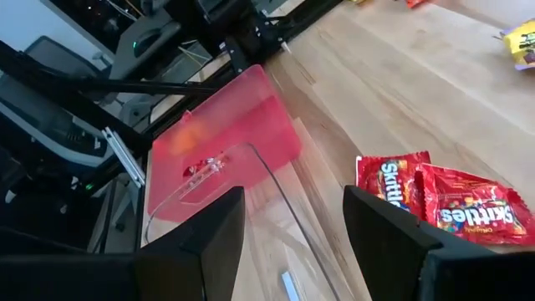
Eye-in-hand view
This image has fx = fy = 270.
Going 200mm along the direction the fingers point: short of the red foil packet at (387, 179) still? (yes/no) No.
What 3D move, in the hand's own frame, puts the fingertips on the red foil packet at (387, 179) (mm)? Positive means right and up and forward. +104, -66, +148
